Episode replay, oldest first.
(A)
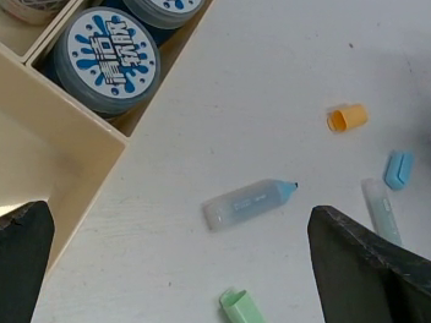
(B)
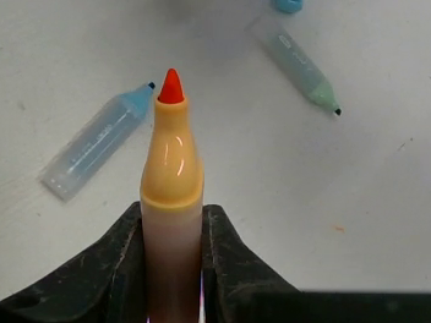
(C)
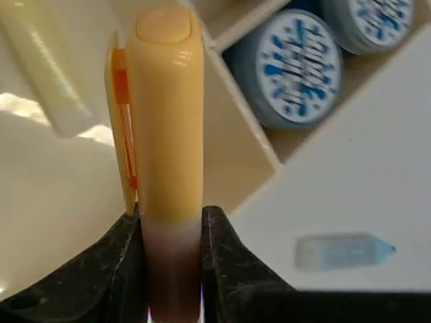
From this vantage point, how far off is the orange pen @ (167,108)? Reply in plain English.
The camera is separated from the orange pen @ (167,108) by 8.6 cm.
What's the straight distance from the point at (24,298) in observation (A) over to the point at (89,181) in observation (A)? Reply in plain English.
Taking depth into account, the point at (24,298) in observation (A) and the point at (89,181) in observation (A) are 17.5 cm apart.
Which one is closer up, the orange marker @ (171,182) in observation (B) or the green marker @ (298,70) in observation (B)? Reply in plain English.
Depth-wise, of the orange marker @ (171,182) in observation (B) and the green marker @ (298,70) in observation (B), the nearer is the orange marker.
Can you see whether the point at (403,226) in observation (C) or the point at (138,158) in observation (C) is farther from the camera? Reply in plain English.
Checking the point at (403,226) in observation (C) against the point at (138,158) in observation (C), the farther from the camera turns out to be the point at (403,226) in observation (C).
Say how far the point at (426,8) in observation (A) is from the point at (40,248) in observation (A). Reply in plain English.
The distance of the point at (426,8) in observation (A) from the point at (40,248) in observation (A) is about 69.4 cm.
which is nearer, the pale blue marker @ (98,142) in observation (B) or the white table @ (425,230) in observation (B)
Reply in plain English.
In the comparison between the pale blue marker @ (98,142) in observation (B) and the white table @ (425,230) in observation (B), the closer to the camera is the pale blue marker.
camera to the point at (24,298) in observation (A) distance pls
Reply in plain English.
The distance between the camera and the point at (24,298) in observation (A) comes out to 12.8 cm.
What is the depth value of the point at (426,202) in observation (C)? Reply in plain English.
The distance between the lens and the point at (426,202) in observation (C) is 45.0 cm.
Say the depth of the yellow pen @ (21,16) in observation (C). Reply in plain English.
In camera coordinates, the yellow pen @ (21,16) in observation (C) has a depth of 23.4 cm.
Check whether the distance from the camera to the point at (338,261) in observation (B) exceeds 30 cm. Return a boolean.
True
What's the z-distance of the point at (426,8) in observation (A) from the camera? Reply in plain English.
The estimated depth of the point at (426,8) in observation (A) from the camera is 68.9 cm.
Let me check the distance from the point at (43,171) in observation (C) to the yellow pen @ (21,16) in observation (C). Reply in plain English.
The segment joining the point at (43,171) in observation (C) and the yellow pen @ (21,16) in observation (C) has a length of 8.1 cm.
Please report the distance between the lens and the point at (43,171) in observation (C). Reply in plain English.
The image puts the point at (43,171) in observation (C) at a depth of 25.8 cm.
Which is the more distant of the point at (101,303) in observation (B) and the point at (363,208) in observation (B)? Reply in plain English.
Of the two, the point at (101,303) in observation (B) and the point at (363,208) in observation (B), the farther is the point at (363,208) in observation (B).
